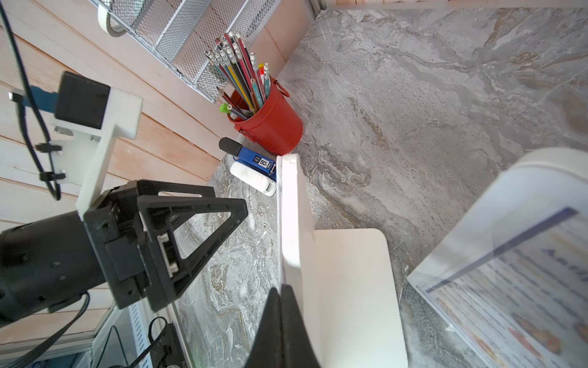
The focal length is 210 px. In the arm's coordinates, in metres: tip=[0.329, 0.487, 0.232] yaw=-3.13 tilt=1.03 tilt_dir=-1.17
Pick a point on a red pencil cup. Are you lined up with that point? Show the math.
Red pencil cup: at (272, 128)
Spot straight below the gripper: (293, 300)
Error right in the image ≈ -0.111 m
Error up in the image ≈ 0.234 m
Image right, in the arm's axes = (cos(yaw), sin(yaw)) = (cos(-3.13), sin(-3.13)) = (-1.000, -0.012)
Image up, in the arm's axes = (-sin(yaw), cos(yaw)) = (0.012, -1.000)
Move = error right × image right + error up × image up = -0.111 × (-1.000, -0.012) + 0.234 × (0.012, -1.000) = (0.114, -0.233) m
New position = tip + move = (0.329, 0.487) + (0.114, -0.233) = (0.443, 0.254) m
Distance to move = √(0.114² + (-0.233)²) = 0.259 m
Lined up (within 0.02 m)? 0.259 ≥ 0.02, so no
